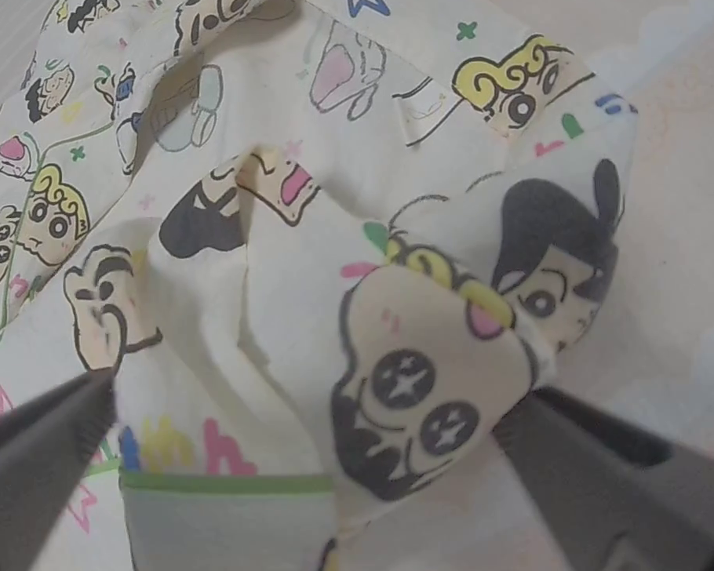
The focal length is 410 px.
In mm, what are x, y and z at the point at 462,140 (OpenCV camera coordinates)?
(32, -41, 114)

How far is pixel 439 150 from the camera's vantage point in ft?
0.380

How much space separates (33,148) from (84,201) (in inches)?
3.84

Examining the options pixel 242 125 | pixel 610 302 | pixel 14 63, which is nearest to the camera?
pixel 610 302

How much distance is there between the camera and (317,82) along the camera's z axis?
0.448 ft

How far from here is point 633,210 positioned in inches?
3.73

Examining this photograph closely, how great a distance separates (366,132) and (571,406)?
9.5cm

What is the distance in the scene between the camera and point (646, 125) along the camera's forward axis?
97mm

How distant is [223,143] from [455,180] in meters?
0.089

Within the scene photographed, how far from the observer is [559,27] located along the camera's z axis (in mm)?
110

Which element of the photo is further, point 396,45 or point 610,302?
point 396,45

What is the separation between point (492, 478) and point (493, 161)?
0.081 meters

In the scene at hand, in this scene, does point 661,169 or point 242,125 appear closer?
point 661,169

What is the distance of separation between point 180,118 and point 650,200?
6.83 inches

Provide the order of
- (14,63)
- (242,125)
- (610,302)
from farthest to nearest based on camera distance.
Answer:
(14,63) > (242,125) > (610,302)

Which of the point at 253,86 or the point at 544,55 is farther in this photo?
the point at 253,86

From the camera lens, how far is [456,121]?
0.116 metres

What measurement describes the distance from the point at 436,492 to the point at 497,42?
12.6 cm

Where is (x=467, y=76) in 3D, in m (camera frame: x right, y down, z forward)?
(0.037, -0.063, 0.115)

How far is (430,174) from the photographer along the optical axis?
0.115m

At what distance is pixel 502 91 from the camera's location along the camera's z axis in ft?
0.360

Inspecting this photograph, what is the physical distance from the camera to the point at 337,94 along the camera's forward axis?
13.2 cm

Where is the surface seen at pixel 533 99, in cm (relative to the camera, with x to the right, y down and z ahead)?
(5.2, -4.9, 10.4)
